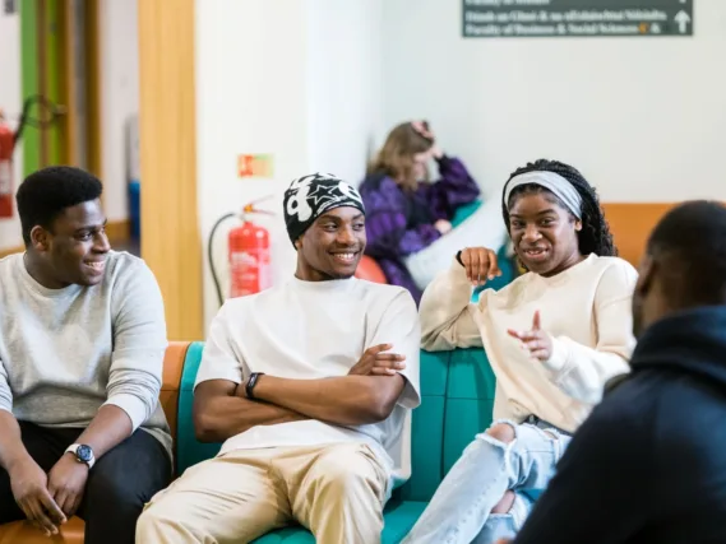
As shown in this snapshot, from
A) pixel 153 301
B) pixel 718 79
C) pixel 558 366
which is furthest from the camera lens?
pixel 718 79

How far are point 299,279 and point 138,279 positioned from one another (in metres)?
0.43

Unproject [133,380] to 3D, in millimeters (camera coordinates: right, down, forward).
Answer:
(-526, 248, 4392)

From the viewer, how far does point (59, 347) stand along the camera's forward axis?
14.6 ft

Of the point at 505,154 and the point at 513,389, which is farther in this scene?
the point at 505,154

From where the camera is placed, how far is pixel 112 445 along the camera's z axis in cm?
424

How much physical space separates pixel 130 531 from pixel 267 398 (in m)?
0.50

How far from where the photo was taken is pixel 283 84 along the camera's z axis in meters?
8.27

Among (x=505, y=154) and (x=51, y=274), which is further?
(x=505, y=154)

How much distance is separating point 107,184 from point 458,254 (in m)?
11.4

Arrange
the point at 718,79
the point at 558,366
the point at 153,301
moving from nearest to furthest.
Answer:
the point at 558,366
the point at 153,301
the point at 718,79

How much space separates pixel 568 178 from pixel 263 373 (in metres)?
0.87

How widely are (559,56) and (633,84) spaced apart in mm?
458

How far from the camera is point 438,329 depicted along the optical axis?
4727 mm

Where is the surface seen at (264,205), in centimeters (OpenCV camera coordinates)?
(-43, -29, 834)

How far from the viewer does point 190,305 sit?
333 inches

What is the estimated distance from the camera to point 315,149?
847 centimetres

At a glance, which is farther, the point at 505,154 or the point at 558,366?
the point at 505,154

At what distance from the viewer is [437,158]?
35.2 ft

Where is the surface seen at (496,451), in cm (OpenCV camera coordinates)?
(27, 36, 382)

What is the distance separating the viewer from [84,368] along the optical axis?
4.45 meters

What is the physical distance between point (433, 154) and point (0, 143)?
243 centimetres

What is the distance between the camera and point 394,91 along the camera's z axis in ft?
37.7
